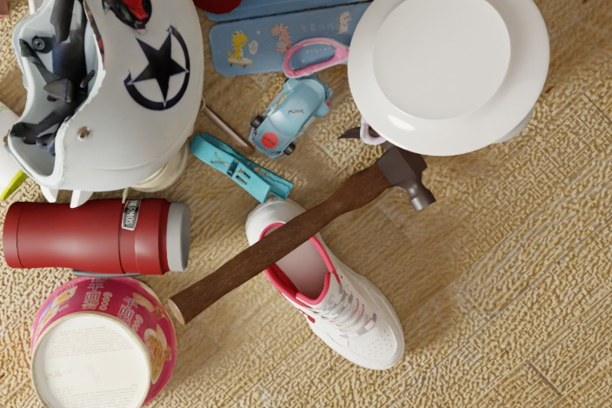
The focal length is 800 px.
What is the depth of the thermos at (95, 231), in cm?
90.6
